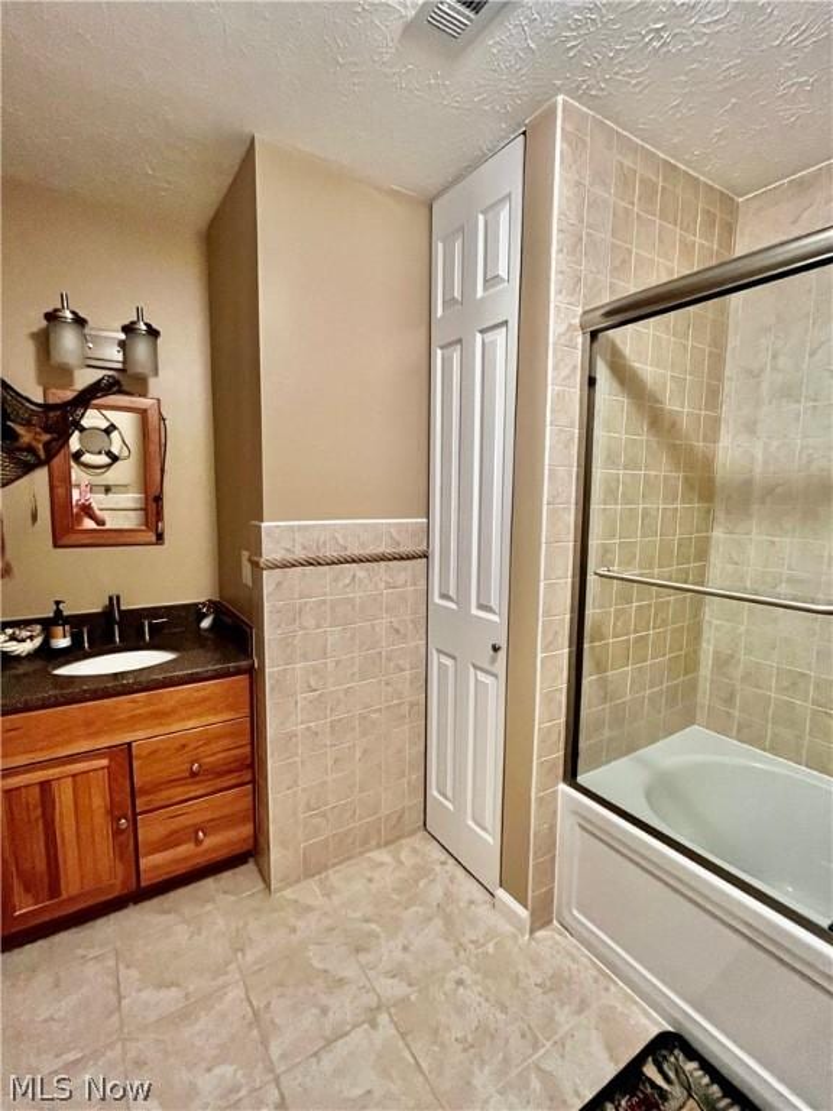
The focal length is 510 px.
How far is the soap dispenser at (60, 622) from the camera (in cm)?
190.4
